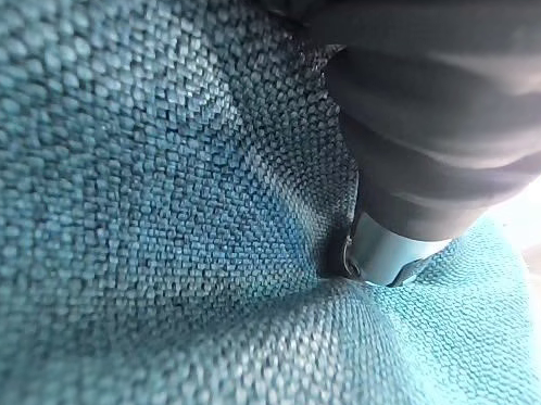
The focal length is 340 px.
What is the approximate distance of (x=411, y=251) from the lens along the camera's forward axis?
0.079 metres

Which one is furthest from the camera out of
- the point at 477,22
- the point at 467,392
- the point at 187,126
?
the point at 467,392

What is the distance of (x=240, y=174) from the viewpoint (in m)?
0.072

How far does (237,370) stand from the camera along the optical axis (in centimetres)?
6.5

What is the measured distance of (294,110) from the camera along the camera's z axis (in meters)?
0.073

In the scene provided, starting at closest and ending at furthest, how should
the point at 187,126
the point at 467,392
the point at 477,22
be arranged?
the point at 477,22 → the point at 187,126 → the point at 467,392

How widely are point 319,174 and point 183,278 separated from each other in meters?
0.041

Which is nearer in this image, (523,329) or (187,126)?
(187,126)

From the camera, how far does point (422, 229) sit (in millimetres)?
74

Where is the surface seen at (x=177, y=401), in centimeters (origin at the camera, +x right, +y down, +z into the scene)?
(-1.6, 3.4, 5.6)

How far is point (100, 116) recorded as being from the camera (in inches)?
2.39

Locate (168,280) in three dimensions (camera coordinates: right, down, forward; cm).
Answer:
(-2.2, 1.7, 7.0)

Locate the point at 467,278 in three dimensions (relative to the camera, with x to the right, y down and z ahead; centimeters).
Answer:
(6.8, 2.7, 11.9)

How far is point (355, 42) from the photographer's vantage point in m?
0.056

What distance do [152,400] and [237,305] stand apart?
26mm

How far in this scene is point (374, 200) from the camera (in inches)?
2.95

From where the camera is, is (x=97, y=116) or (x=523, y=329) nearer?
(x=97, y=116)

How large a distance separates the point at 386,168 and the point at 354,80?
0.018 metres

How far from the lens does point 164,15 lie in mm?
62

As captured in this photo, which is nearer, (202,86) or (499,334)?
(202,86)

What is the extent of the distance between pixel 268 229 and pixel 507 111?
0.049 metres

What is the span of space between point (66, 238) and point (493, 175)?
0.258 ft

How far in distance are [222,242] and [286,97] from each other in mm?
34
